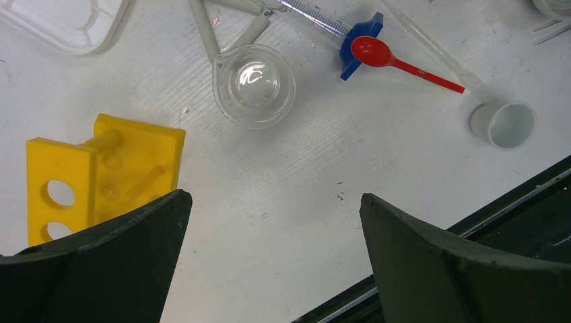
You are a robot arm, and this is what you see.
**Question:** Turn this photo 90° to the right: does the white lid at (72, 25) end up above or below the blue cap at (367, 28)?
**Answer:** Above

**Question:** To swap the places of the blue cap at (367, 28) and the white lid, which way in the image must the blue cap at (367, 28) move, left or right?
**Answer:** Left

